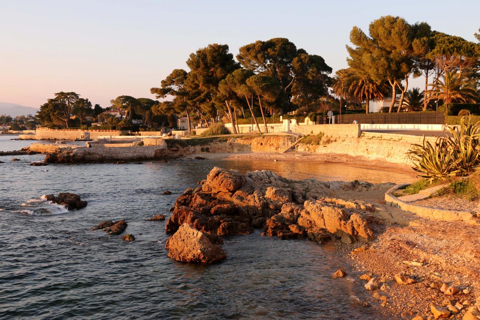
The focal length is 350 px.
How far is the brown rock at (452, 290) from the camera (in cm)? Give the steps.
Opposite edges: (444, 291), (458, 291)
Actual size ≈ 35.5 cm
Apparent size = 458 - 444 = 14 px
Distance = focal length * actual size / apparent size = 350 * 35.5 / 14 = 887.5 cm
